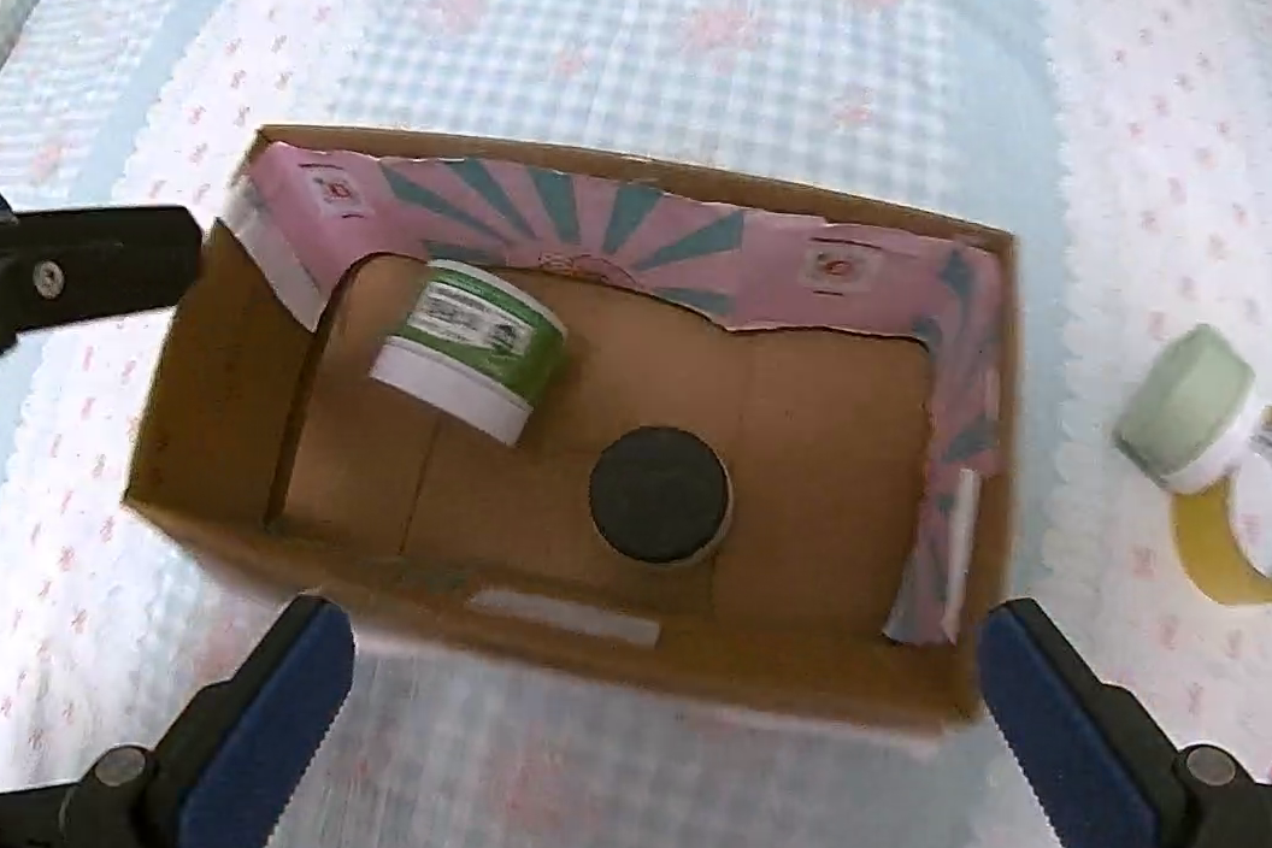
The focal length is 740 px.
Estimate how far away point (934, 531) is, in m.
0.255
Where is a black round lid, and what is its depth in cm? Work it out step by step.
Location: (661, 494)
Opposite edges: (589, 495), (729, 495)
Span in the image = 729 - 589 = 140 px
Actual span ≈ 5.0 cm
Distance = focal length * actual span / span in the image = 740 * 5.0 / 140 = 26.4 cm
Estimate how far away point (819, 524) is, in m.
0.288
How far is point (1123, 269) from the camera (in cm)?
31.1
